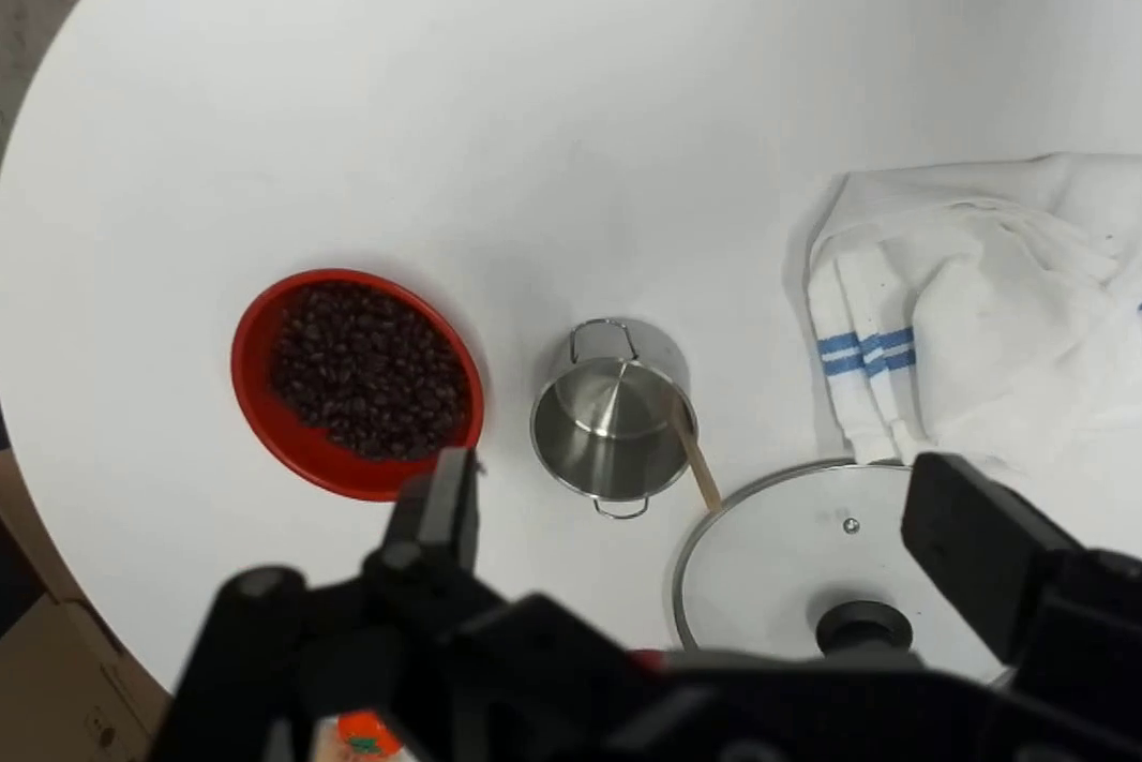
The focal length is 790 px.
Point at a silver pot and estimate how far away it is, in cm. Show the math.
Location: (604, 430)
Opposite edges: (563, 482), (672, 342)
Apparent span = sqrt((672 - 563)**2 + (482 - 342)**2) = 177 px
Physical span ~ 10.7 cm
Depth = focal length * physical span / apparent span = 790 * 10.7 / 177 = 47.8 cm
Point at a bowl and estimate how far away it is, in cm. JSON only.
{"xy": [361, 478], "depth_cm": 53.7}
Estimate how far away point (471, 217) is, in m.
0.47
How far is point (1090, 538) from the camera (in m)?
0.50
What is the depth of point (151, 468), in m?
0.63
